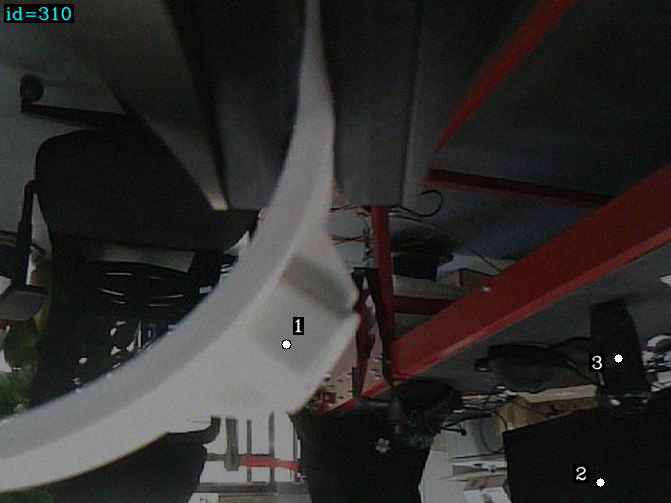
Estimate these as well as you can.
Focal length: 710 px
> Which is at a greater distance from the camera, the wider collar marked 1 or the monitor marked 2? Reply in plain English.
The monitor is the more distant one.
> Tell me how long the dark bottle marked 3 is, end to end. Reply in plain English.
I'd say 0.2 m.
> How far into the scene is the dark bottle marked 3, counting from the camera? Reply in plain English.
Roughly 1.3 m from the viewpoint.
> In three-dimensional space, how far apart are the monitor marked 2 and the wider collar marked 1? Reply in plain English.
Straight line: 1.6 m.
